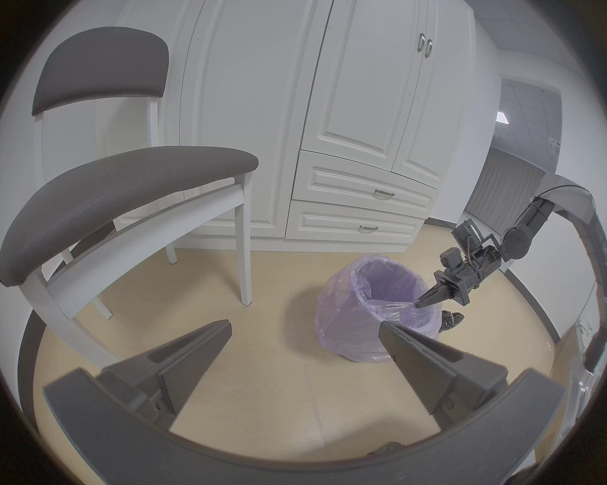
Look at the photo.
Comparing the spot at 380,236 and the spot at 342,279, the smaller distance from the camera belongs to the spot at 342,279.
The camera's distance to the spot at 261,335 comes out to 43 centimetres.
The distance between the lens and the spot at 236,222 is 34 centimetres.
